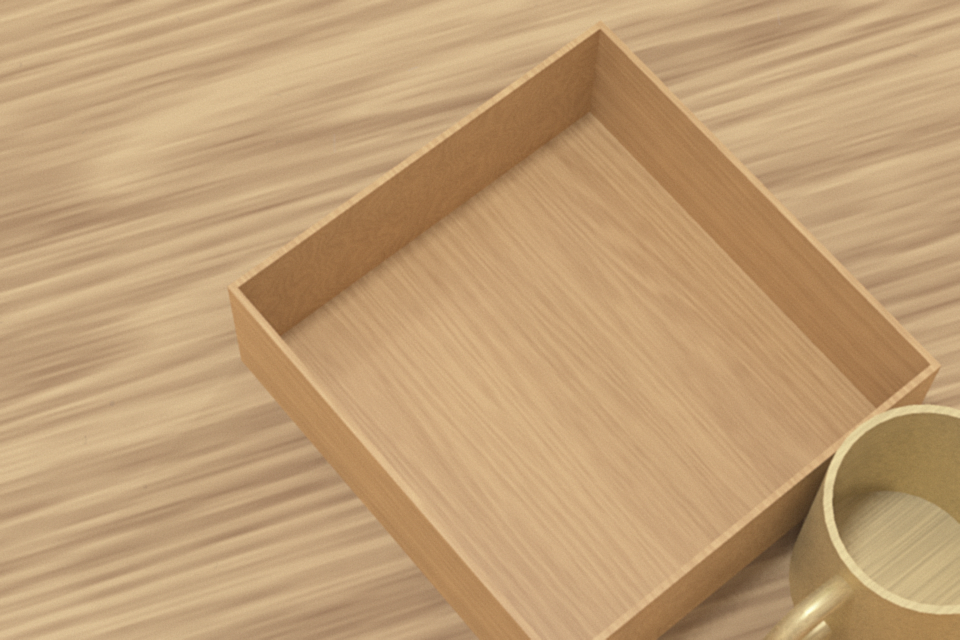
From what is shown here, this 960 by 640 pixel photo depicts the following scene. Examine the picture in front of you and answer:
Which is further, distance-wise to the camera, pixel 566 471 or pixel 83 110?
pixel 83 110

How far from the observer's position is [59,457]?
2.910ft

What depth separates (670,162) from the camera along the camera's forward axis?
0.916 m

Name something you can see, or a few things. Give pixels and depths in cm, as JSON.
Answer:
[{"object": "bin", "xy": [574, 354], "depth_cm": 90.6}]

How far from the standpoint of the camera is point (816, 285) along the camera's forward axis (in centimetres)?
87.5

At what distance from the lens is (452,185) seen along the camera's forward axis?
2.988 ft

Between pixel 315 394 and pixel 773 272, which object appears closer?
pixel 315 394

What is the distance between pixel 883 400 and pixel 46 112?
365 mm

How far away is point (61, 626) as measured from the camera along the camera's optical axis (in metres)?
0.859

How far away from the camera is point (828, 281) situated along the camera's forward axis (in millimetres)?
864

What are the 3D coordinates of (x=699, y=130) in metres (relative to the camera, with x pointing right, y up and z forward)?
(0.085, 0.073, 0.875)

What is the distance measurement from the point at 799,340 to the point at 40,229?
31.1cm

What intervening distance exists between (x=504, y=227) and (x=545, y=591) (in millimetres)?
156

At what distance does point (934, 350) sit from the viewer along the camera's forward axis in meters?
0.913

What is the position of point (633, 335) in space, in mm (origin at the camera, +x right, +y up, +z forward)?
(61, -6, 910)

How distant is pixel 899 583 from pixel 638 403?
122 mm

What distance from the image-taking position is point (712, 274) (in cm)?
92.2

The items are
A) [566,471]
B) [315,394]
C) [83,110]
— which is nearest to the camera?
[315,394]
